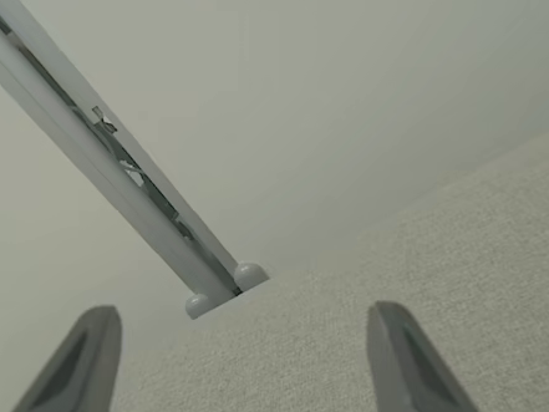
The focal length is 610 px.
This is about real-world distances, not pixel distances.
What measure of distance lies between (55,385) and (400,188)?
672 millimetres

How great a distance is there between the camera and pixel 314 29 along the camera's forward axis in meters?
0.646

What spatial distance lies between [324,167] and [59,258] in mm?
356

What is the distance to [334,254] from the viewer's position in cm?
43.0

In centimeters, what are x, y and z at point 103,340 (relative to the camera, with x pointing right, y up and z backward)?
(-2.7, -2.1, -9.4)

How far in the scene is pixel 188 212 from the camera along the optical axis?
755mm

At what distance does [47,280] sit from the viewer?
792 mm

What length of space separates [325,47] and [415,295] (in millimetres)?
386

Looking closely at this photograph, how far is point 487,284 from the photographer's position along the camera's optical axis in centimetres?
30.6

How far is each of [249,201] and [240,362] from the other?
15.24 inches

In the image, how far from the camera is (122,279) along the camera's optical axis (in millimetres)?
790

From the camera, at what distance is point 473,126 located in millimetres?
691

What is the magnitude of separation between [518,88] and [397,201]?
17.3cm

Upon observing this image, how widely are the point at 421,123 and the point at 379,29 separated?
0.375 ft

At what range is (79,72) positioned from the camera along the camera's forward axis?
2.214 feet

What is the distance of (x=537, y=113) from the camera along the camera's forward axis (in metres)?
0.682

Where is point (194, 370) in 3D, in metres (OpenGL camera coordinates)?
(-0.054, -0.110, -0.401)

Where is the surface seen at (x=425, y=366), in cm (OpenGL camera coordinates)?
(2.2, -2.4, -8.9)
